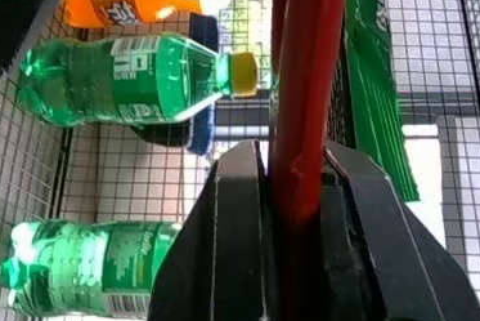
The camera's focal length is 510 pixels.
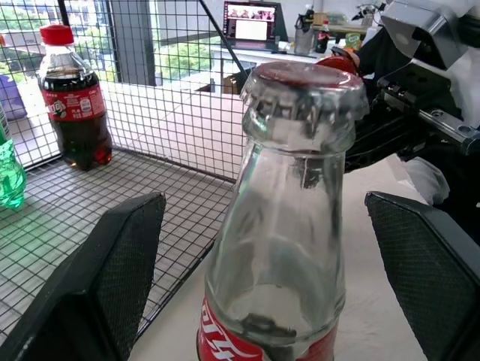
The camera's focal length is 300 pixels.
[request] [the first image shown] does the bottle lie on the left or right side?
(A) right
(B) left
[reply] (B) left
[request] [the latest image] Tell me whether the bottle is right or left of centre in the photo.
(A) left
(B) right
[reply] (A) left
